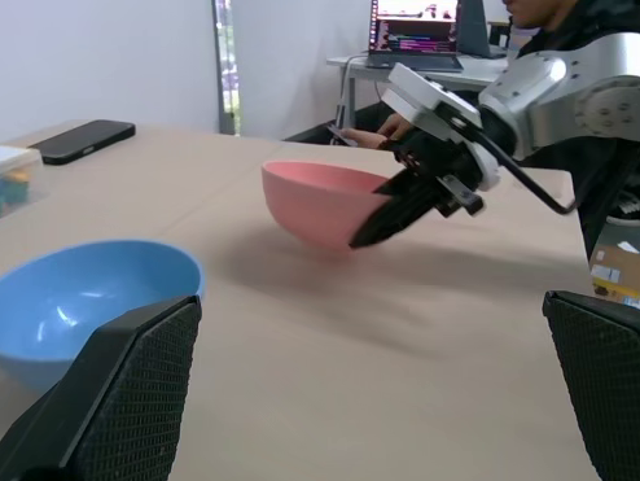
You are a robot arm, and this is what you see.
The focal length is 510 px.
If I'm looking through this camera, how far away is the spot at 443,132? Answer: 355 mm
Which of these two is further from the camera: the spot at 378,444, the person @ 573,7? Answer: the person @ 573,7
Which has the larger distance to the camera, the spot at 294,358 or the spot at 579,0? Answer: the spot at 579,0
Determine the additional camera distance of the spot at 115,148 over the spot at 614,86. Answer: 414 mm
